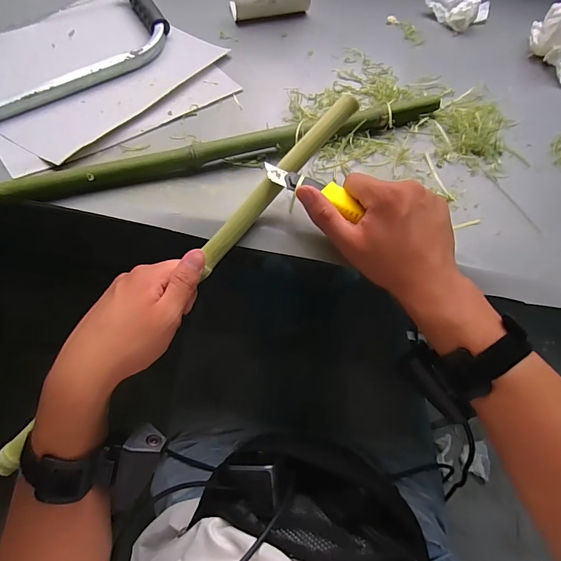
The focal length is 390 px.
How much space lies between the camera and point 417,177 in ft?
1.41

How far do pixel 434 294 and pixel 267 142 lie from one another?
0.23 m

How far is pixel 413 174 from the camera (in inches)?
16.93

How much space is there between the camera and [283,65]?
50.7cm

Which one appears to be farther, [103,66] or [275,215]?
[103,66]

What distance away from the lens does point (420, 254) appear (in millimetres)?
311

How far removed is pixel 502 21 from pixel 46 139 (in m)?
0.65

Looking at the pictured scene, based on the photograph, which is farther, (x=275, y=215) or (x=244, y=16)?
(x=244, y=16)

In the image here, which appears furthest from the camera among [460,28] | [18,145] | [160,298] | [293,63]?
[460,28]

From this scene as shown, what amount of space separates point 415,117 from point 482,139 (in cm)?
7.9

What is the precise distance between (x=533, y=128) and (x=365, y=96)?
0.681 ft

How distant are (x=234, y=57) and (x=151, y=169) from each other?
0.755 feet

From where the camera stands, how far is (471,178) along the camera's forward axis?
1.424 feet

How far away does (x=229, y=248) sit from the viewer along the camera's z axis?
35.2cm

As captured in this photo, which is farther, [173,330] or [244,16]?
[244,16]

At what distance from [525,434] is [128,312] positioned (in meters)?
0.30

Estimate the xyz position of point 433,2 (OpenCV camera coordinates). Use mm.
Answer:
(225, -413, 583)

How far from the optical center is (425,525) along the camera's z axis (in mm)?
467

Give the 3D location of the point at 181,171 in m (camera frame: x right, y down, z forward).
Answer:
(-0.103, -0.113, 0.396)

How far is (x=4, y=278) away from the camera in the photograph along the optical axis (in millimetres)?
1081

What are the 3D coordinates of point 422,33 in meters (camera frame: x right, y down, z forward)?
(0.203, -0.355, 0.564)

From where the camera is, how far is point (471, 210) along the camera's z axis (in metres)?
0.41

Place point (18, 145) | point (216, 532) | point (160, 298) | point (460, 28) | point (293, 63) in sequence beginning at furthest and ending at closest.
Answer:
point (460, 28) > point (293, 63) > point (18, 145) > point (216, 532) > point (160, 298)
